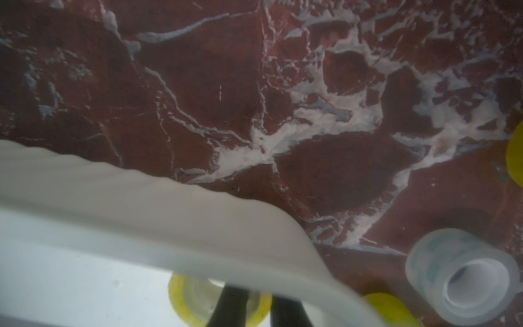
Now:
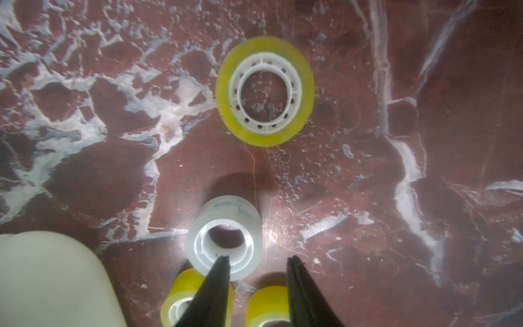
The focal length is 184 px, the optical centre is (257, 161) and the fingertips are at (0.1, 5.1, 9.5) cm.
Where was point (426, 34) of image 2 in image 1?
out of view
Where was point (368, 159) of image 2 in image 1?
out of view
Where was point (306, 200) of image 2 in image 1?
out of view
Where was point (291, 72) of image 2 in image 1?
out of view
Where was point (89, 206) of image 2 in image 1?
[311, 195]
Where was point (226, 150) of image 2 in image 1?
[484, 184]
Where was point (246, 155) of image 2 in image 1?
[499, 195]
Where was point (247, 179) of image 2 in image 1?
[487, 220]
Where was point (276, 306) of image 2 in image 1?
out of view
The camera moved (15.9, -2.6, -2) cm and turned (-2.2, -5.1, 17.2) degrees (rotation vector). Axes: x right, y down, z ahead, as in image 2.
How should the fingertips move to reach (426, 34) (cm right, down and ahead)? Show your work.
Match in image 1: out of view, so can't triangulate
Depth: about 9.9 cm
Right of the camera: about 9.2 cm
Down from the camera: about -6.4 cm
Offset = (right, down, depth) - fingertips = (9.2, -6.4, 9.9) - (0.1, 5.1, 9.5) = (9.1, -11.5, 0.4) cm
Between the fingers? no
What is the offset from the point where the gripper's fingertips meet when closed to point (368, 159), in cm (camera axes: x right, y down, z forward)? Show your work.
Match in image 1: out of view, so can't triangulate
Depth: about 11.5 cm
Right of the camera = (x - centre x) * depth / focal length = (368 - 257) * 11.5 / 184 = 6.9 cm
Down from the camera = (y - centre y) * depth / focal length = (159 - 161) * 11.5 / 184 = -0.1 cm
Offset = (right, down, depth) - fingertips = (6.9, -0.1, 11.5) - (0.1, 5.1, 9.5) = (6.8, -5.2, 2.0) cm
Between the fingers? no
